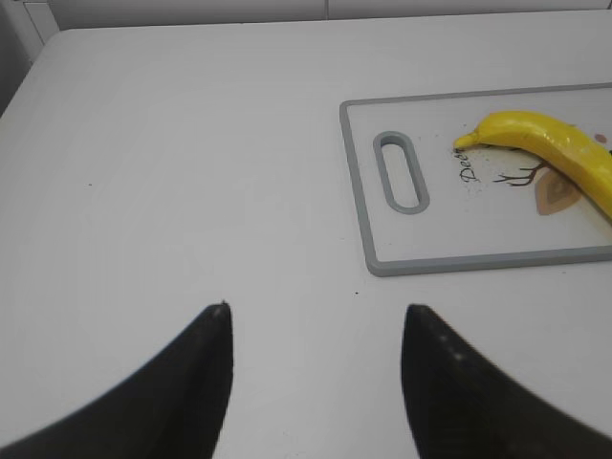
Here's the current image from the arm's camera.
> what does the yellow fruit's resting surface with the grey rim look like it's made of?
It looks like plastic, with a smooth pale face and a grey border.
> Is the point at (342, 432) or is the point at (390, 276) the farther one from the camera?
The point at (390, 276).
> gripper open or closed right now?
Open, fingers apart
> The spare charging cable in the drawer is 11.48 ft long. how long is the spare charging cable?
11.48 ft
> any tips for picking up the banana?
Grip it gently around the middle so it doesn't bruise.
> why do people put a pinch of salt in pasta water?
It seasons the pasta as it cooks so it tastes less bland.
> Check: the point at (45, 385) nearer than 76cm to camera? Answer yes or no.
Yes.
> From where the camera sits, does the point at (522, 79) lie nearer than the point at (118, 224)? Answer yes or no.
No.
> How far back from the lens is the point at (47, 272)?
40.0cm.
